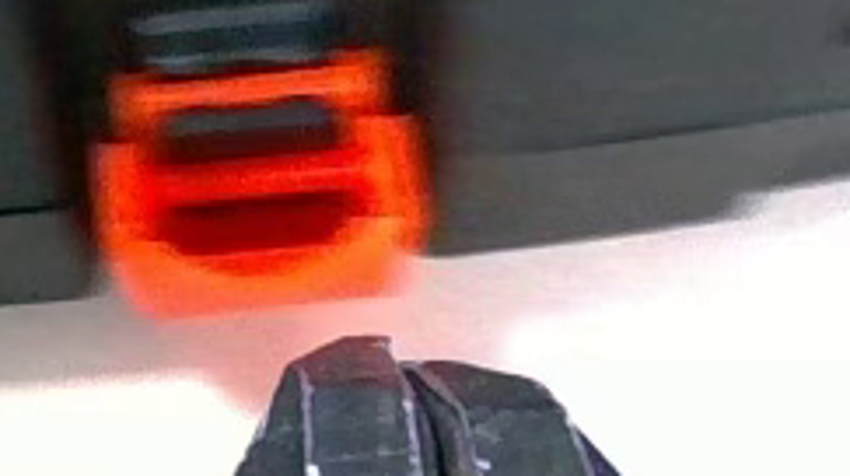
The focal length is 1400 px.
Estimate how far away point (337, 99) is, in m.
0.121
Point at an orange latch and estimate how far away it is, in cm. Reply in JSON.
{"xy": [264, 187], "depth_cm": 12.3}
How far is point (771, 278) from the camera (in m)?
0.153
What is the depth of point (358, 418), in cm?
7.9
